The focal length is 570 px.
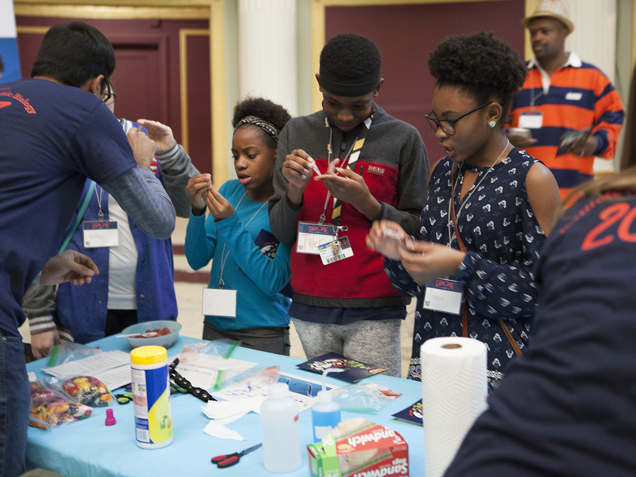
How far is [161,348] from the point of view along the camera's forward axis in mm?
1203

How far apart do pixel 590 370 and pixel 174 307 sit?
1845mm

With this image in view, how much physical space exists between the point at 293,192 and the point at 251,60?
3.88 meters

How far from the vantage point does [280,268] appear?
2021 mm

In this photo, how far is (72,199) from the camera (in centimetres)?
138

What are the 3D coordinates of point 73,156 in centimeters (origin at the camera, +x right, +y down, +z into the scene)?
(-58, -19, 133)

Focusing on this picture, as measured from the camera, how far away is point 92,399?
1.43m

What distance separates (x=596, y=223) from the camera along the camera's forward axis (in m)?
0.65

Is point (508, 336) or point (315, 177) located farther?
point (315, 177)

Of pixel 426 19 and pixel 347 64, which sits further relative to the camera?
pixel 426 19

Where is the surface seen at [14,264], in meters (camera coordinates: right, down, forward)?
(-0.66, 0.06, 1.23)

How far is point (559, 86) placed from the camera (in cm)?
308

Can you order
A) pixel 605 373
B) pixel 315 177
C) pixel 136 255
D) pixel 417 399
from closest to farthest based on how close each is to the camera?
pixel 605 373, pixel 417 399, pixel 315 177, pixel 136 255

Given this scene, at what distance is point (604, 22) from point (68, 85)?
4.74 meters

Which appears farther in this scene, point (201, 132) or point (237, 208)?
point (201, 132)

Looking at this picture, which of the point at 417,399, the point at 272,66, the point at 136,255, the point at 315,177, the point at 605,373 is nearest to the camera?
the point at 605,373

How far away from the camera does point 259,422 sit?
4.29 ft

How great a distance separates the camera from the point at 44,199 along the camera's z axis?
130cm

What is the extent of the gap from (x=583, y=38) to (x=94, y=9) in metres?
4.69

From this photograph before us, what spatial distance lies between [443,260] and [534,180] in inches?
12.3

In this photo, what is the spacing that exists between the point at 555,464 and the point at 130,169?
1175 mm

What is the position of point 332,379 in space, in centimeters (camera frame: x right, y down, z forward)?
(4, 38, 153)

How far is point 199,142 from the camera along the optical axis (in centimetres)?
628
